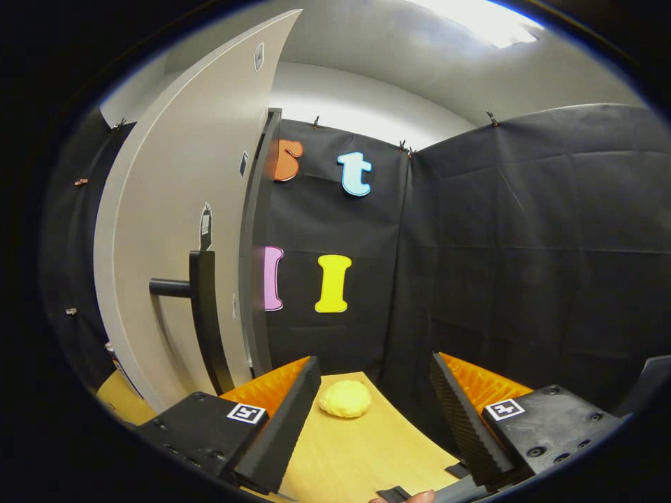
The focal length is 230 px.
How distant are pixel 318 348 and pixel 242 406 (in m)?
0.963

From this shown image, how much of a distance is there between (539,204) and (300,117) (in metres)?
1.099

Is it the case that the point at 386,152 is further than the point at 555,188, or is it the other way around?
the point at 386,152

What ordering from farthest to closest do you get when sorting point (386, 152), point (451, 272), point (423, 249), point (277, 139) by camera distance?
point (386, 152)
point (423, 249)
point (451, 272)
point (277, 139)

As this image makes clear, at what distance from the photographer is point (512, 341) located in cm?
45.1

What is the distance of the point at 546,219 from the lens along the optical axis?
410 mm

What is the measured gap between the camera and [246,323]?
0.360 metres

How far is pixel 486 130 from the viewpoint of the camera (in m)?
0.602

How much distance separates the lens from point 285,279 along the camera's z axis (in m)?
0.900

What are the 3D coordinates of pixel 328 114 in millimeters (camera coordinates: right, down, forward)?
(-72, -832, 997)

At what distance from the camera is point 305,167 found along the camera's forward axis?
91.2cm

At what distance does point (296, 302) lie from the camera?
91.3 centimetres

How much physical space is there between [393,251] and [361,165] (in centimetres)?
49.3

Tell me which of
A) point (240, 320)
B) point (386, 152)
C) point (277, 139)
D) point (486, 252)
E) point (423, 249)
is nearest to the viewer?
point (240, 320)

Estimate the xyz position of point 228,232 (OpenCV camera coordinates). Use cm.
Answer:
(-14.5, -2.9, 27.9)

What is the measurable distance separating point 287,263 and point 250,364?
22.32 inches

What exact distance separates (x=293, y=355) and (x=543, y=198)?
1.163 m

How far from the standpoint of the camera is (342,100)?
1058 millimetres

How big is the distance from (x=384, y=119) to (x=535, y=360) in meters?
1.491

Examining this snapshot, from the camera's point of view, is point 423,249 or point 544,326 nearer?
point 544,326

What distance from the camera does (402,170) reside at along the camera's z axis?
106.5 cm

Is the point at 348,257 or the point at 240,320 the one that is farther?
the point at 348,257

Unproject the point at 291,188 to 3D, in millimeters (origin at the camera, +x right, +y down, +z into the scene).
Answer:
(-193, -298, 898)
